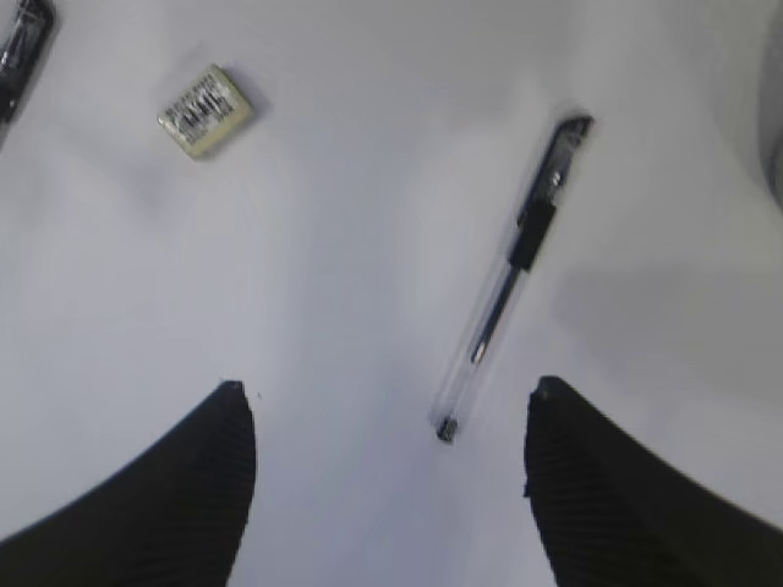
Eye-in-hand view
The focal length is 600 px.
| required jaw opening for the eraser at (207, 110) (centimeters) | 3.2 |
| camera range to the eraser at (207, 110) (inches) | 9.5 |
